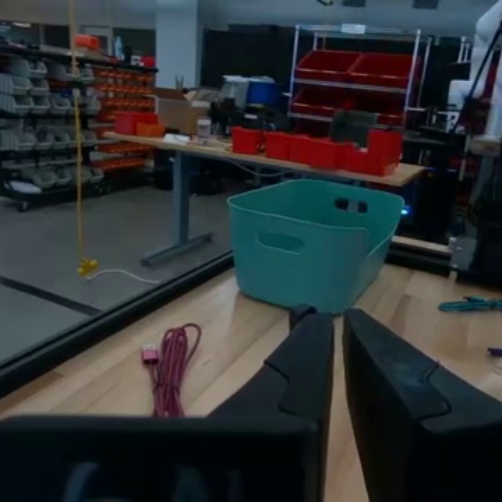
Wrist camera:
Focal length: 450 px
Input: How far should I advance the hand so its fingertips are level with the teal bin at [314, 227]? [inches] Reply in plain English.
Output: To be level with the teal bin, the gripper must still advance 15.1 in.
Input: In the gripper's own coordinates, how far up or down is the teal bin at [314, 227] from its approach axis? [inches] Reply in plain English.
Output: The up/down offset of the teal bin at [314, 227] from the tool axis, in gripper coordinates, is 3.4 in down.
